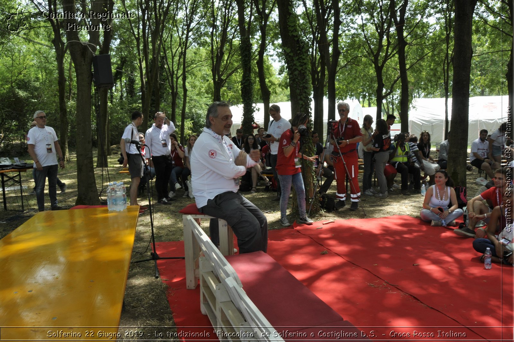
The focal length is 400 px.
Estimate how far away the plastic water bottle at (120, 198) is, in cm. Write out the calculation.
Opposite edges: (118, 182), (120, 210)
Real size ≈ 33.0 cm
Apparent size = √((120 - 118)² + (210 - 182)²) = 28 px
Depth = focal length × real size / apparent size = 400 × 33.0 / 28 = 471.4 cm
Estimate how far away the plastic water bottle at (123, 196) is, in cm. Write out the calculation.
Opposite edges: (122, 182), (126, 208)
Real size ≈ 31.9 cm
Apparent size = √((126 - 122)² + (208 - 182)²) = 26 px
Depth = focal length × real size / apparent size = 400 × 31.9 / 26 = 490.8 cm
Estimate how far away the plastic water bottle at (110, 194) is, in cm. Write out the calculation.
Opposite edges: (110, 182), (109, 210)
Real size ≈ 32.9 cm
Apparent size = √((110 - 109)² + (210 - 182)²) = 28 px
Depth = focal length × real size / apparent size = 400 × 32.9 / 28 = 470.0 cm
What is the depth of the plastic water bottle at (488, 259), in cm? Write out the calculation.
Opposite edges: (487, 247), (487, 269)
Real size ≈ 25.1 cm
Apparent size = 269 - 247 = 22 px
Depth = focal length × real size / apparent size = 400 × 25.1 / 22 = 456.4 cm
